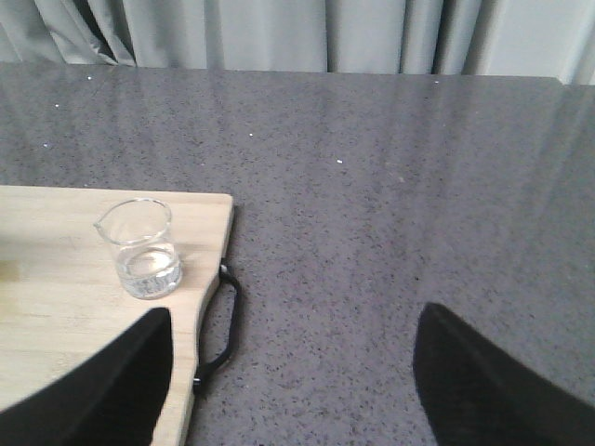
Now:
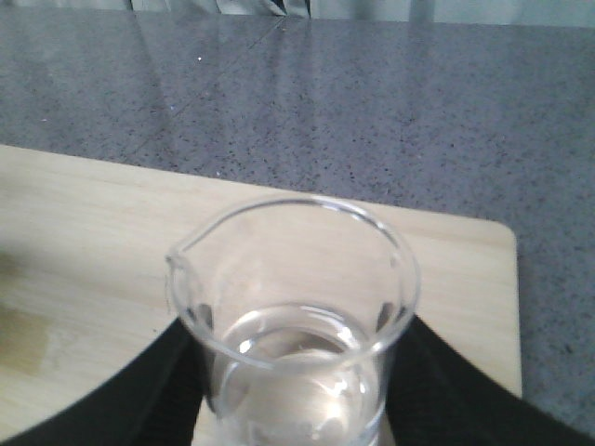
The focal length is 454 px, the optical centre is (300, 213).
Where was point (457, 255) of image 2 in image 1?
[206, 209]
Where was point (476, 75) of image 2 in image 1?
[241, 110]
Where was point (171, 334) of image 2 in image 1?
on the gripper
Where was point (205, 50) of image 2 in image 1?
[60, 98]
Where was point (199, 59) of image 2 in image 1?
[56, 105]
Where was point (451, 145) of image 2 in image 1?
[220, 156]
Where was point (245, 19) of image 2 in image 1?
[87, 69]
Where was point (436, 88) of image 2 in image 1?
[217, 121]
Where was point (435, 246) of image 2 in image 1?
[197, 207]
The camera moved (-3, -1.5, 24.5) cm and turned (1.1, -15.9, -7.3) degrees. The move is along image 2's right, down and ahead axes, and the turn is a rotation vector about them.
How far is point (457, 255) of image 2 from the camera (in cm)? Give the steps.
Match in image 1: (206, 209)
Lens distortion: small
Corrected for the turn = (206, 209) rotated by (-1.1, 15.9, 7.3) degrees = (334, 214)
Shift in x = 334 - 457 = -123 px
Pixels from centre = 334 - 300 = 34 px
Depth = (focal length * move right - pixels from centre * move ahead) / shift = (454 * (-3) - 34 * 24.5) / (-123) = (-1362 - 833) / (-123) = -2195 / (-123) = 17.8 cm
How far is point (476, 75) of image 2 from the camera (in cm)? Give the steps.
Match in image 1: (241, 110)
Lens distortion: small
Corrected for the turn = (241, 110) rotated by (-1.1, 15.9, 7.3) degrees = (381, 120)
Shift in x = 381 - 476 = -95 px
Pixels from centre = 381 - 300 = 81 px
Depth = (focal length * move right - pixels from centre * move ahead) / shift = (454 * (-3) - 81 * 24.5) / (-95) = (-1362 - 1984.5) / (-95) = -3346.5 / (-95) = 35.2 cm
